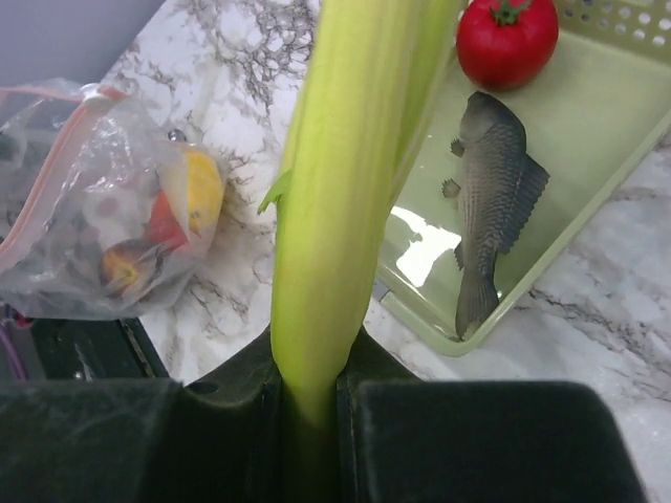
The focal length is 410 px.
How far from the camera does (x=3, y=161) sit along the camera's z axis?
0.288m

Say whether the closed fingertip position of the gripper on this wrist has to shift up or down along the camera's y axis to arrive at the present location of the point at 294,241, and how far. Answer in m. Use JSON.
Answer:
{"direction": "up", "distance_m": 0.022}

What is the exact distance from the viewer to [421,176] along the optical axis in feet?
1.248

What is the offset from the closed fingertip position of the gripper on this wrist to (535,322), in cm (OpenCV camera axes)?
(15.5, 3.2, 16.0)

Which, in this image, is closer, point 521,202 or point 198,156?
point 521,202

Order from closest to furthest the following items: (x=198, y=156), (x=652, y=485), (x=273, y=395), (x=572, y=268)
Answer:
1. (x=273, y=395)
2. (x=652, y=485)
3. (x=572, y=268)
4. (x=198, y=156)

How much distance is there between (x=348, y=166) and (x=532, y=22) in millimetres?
313

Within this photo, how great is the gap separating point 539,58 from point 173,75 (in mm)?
503

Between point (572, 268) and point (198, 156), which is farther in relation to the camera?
point (198, 156)

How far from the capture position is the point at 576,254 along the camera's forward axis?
1.015 feet

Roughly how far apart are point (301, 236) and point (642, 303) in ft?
0.990

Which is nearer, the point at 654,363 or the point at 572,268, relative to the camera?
the point at 654,363

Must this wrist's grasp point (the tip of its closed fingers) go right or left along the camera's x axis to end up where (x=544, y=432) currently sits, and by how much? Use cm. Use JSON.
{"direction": "right", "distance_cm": 2.2}

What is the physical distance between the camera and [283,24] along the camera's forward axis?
1.743 feet

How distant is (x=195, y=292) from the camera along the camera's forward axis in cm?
46.1

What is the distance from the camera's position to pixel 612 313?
29.0 cm

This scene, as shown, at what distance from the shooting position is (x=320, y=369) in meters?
0.080

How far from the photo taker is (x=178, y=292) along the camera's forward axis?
0.425 metres

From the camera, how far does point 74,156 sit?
0.240m

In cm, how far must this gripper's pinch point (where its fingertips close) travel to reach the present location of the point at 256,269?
29.7

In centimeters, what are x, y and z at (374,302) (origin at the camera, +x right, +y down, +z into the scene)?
(3.3, 4.3, 36.9)

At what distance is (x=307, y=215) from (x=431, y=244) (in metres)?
0.289

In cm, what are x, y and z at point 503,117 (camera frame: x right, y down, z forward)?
(12.9, -10.6, 31.9)

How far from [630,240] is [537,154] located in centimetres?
9.7

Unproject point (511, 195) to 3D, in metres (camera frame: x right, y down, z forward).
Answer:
(0.125, -0.042, 0.296)

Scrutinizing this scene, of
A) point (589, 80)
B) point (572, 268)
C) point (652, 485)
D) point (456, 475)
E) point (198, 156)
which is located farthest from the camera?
point (198, 156)
